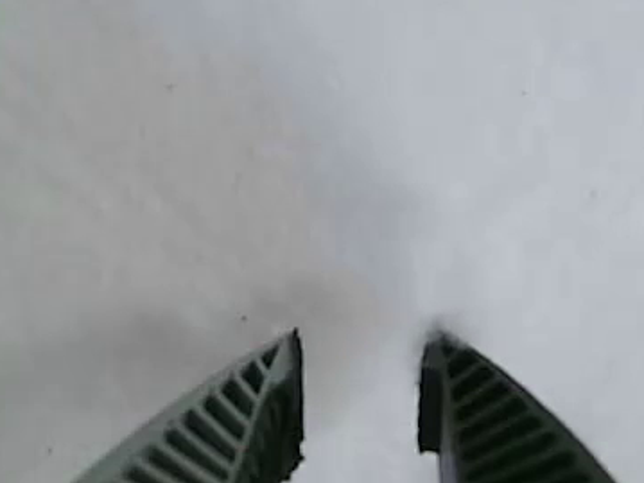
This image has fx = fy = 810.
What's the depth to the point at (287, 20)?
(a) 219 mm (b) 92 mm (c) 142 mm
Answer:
c
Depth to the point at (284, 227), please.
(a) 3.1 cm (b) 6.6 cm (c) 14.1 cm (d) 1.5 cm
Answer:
c
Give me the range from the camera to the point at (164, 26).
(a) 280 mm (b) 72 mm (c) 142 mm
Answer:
c
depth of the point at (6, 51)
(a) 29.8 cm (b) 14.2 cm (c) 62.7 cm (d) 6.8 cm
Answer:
b
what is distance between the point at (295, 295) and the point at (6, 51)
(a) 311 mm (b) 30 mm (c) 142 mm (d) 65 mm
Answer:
d
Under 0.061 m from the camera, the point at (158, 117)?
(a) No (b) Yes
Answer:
a
